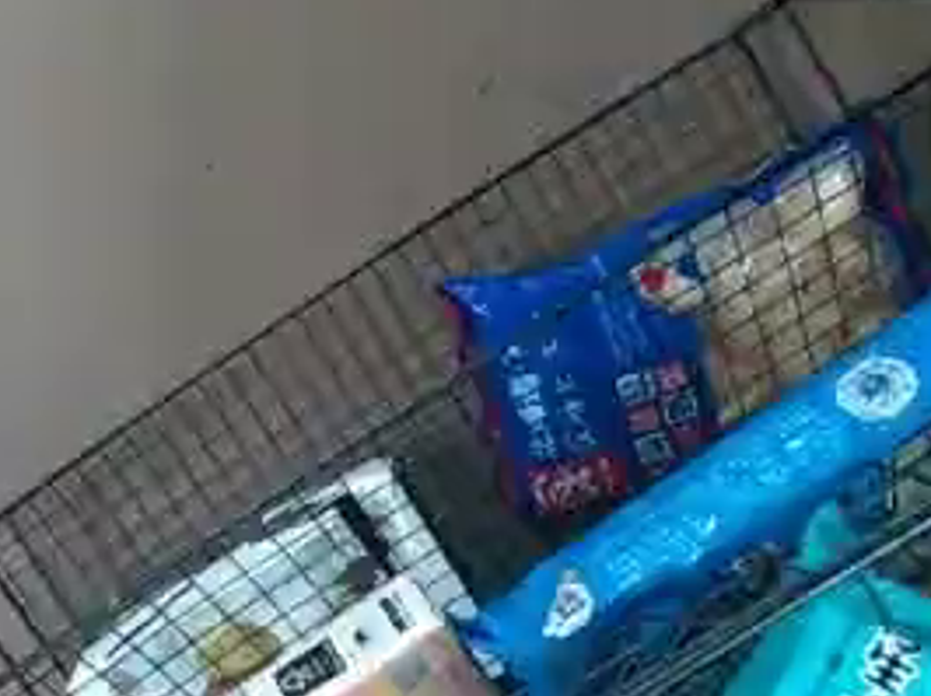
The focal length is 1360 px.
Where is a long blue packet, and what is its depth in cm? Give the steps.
Position in the image: (610, 596)
Edge pixels: (775, 402), (846, 494)
Span in the image = sqrt((846 - 775)**2 + (494 - 402)**2) = 116 px
True span ~ 3.4 cm
Distance = focal length * true span / span in the image = 1360 * 3.4 / 116 = 39.9 cm
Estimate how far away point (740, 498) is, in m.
0.386
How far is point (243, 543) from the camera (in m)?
0.589
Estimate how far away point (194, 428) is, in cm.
58.8
